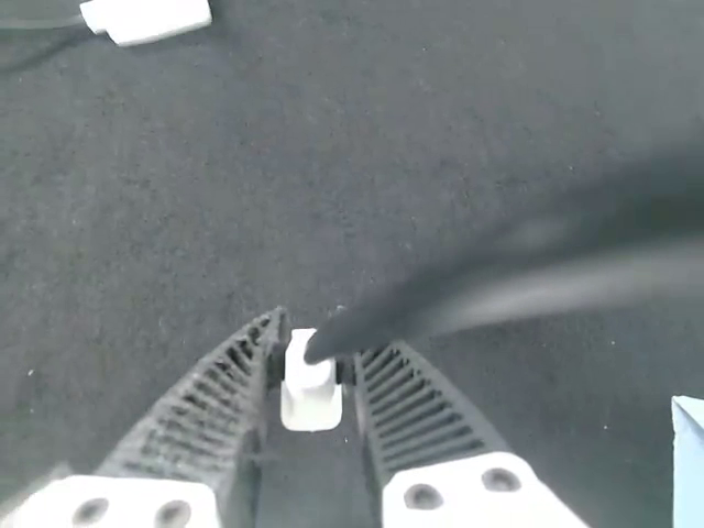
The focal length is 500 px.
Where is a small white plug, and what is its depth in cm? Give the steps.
Position in the image: (130, 22)
Edges: (86, 23), (210, 23)
Apparent size = 210 - 86 = 124 px
Real size: about 5.7 cm
Depth = focal length * real size / apparent size = 500 * 5.7 / 124 = 23.0 cm
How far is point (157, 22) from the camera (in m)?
0.241
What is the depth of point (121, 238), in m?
0.221
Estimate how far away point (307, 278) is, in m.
0.226
